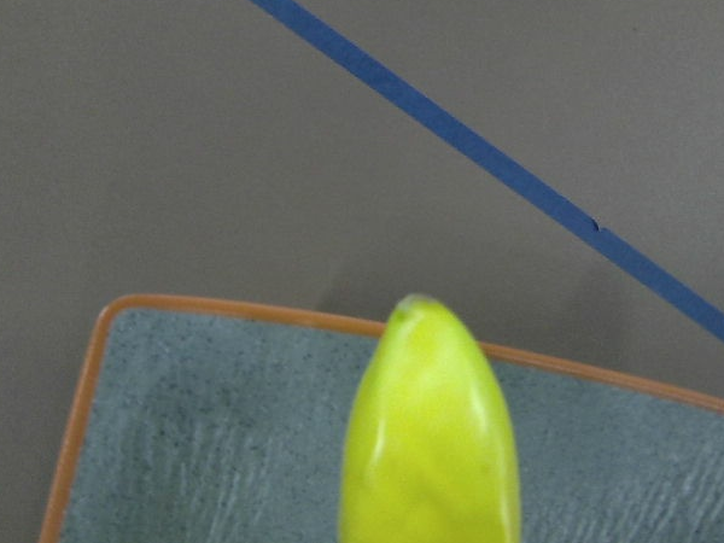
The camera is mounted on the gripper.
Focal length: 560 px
Q: Guess how far point 258,15 is from the lens.
A: Around 21.5 centimeters.
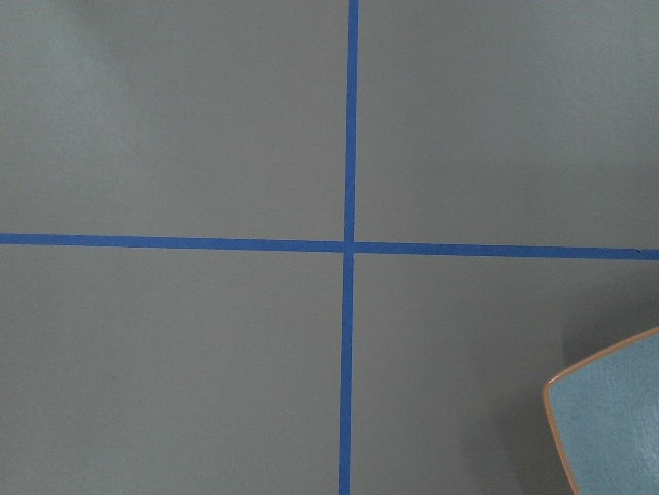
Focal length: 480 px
Q: Guess how far point 188,79 is from the lens.
A: Around 46.8 centimeters.
